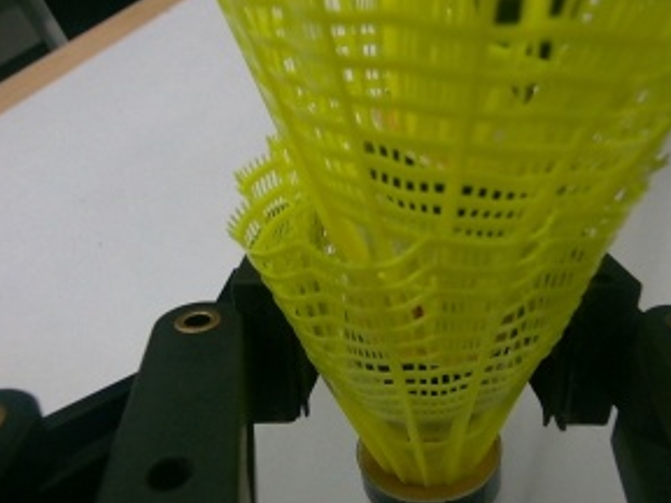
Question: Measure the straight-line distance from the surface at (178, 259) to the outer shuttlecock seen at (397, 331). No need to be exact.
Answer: Roughly 17 centimetres.

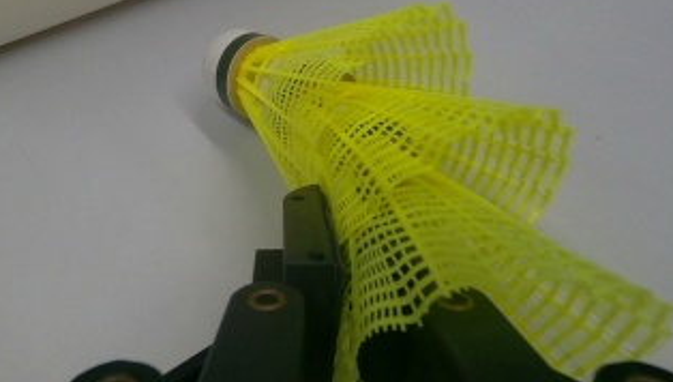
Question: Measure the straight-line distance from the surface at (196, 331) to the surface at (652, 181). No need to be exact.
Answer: Roughly 15 centimetres.

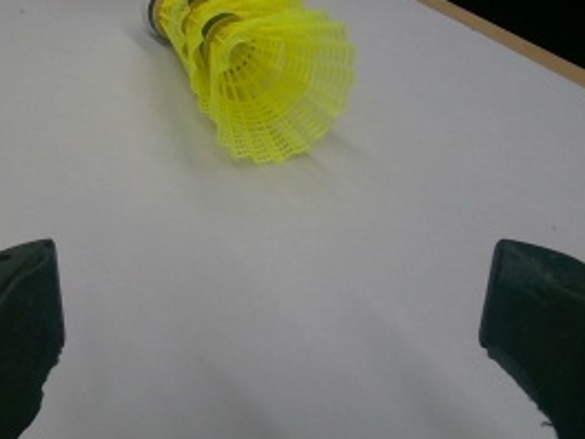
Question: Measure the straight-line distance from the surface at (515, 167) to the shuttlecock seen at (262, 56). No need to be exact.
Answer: Roughly 14 centimetres.

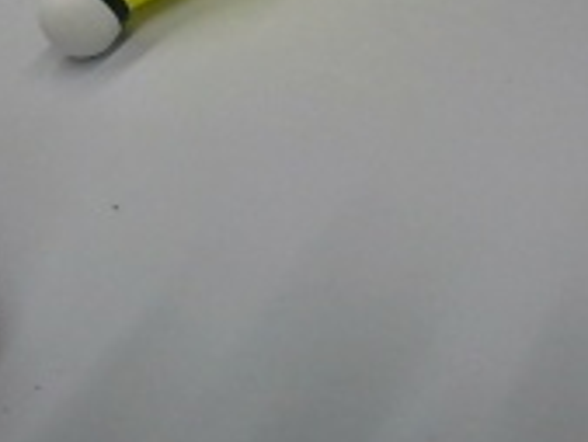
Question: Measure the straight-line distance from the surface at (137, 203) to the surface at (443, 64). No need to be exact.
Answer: Roughly 10 centimetres.

